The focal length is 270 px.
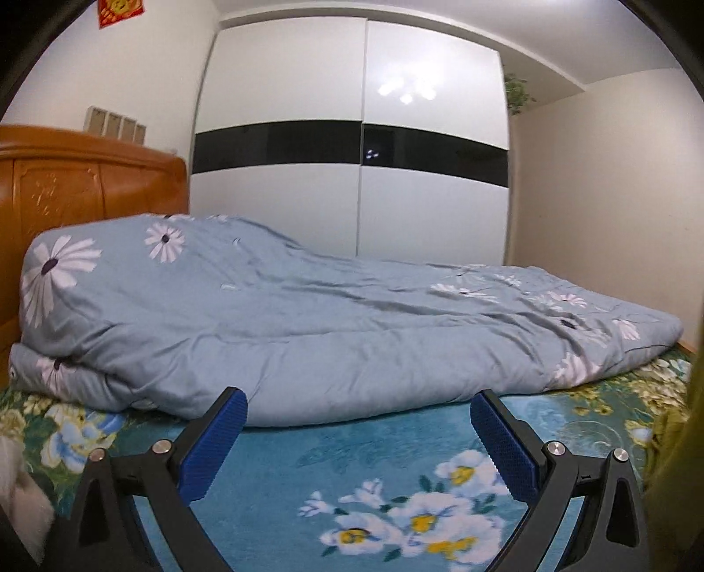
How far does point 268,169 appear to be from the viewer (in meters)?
1.40

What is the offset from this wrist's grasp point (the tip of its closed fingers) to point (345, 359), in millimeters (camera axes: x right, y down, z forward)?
(-11, 39, 237)

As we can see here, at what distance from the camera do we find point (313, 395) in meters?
0.31

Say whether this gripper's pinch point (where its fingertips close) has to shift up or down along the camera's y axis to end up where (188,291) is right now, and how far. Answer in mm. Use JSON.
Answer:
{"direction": "up", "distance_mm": 65}

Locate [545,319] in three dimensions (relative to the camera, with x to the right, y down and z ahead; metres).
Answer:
(0.413, 0.030, 0.475)

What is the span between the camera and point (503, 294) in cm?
78.0

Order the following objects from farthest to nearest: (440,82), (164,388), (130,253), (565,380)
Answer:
(440,82)
(130,253)
(565,380)
(164,388)

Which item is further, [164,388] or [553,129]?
[553,129]

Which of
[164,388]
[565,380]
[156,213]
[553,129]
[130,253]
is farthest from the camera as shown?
[553,129]

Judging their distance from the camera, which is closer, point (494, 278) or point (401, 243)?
point (494, 278)

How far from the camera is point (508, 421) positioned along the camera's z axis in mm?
79

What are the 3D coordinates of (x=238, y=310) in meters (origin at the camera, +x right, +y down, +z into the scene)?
(-0.248, 0.011, 0.547)

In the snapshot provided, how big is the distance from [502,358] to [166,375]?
47.7 centimetres

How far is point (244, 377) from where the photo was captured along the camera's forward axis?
313mm

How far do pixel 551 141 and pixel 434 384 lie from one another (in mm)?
2913

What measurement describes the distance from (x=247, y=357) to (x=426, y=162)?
60.44 inches

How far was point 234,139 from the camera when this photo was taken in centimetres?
132.2

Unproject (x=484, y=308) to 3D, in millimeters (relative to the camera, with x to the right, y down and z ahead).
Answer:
(324, 6, 617)

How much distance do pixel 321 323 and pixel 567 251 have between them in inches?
97.80

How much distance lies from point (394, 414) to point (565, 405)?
0.913ft

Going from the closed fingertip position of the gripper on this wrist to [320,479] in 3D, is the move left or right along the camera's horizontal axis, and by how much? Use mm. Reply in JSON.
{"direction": "left", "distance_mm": 32}

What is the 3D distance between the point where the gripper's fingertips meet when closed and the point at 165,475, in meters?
0.10

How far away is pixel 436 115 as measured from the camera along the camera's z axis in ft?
4.28

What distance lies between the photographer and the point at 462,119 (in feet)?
4.29

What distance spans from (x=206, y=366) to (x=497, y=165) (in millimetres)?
1866

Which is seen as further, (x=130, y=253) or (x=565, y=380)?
(x=130, y=253)

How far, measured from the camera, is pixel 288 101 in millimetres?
1257
